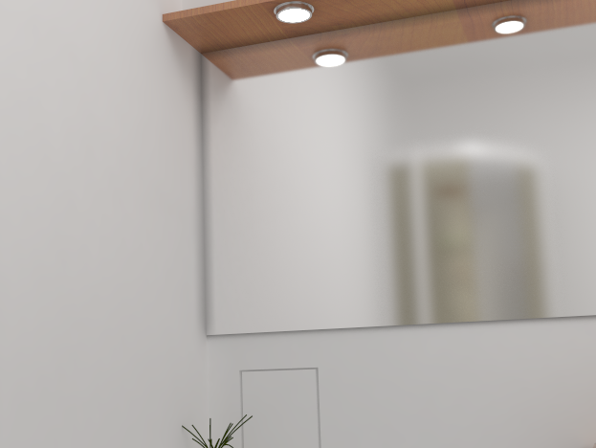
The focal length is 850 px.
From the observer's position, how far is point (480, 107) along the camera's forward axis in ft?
7.79

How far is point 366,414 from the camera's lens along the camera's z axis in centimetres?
234

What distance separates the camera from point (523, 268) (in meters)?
2.27

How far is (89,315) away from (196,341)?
1.90ft

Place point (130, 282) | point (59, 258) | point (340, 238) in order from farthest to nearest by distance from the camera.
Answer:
point (340, 238), point (130, 282), point (59, 258)

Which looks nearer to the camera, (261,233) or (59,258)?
(59,258)

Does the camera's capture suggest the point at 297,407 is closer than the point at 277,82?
Yes

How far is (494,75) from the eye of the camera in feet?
7.80

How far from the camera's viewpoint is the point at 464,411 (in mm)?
2260

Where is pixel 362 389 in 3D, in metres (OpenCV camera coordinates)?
(0.18, 0.46, 2.36)

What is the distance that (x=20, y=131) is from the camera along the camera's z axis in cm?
174

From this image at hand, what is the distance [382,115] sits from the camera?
2.46 m

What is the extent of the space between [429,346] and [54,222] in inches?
42.1

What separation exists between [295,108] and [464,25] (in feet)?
1.77

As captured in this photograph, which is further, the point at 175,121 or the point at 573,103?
the point at 175,121

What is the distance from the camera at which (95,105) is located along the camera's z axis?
80.2 inches

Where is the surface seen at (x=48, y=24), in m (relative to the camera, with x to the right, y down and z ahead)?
(-0.55, -0.44, 1.88)

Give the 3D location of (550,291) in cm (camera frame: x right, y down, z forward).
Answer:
(66, 18, 224)

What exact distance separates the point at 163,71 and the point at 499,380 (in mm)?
1258

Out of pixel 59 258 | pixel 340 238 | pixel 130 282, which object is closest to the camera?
pixel 59 258

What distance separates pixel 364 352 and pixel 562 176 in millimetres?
714

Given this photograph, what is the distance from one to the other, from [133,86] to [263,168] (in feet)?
1.63

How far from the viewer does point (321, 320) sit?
242 centimetres
